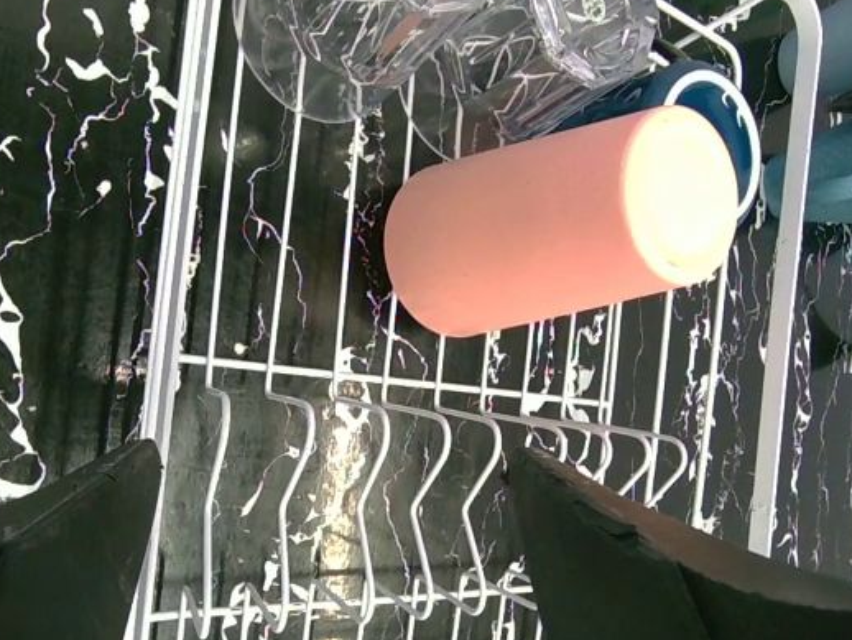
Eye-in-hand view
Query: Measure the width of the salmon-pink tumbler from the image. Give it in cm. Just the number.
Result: 6.6
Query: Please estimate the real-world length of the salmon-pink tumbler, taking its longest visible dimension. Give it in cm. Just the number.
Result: 14.3
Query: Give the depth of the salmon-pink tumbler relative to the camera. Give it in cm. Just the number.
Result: 20.5
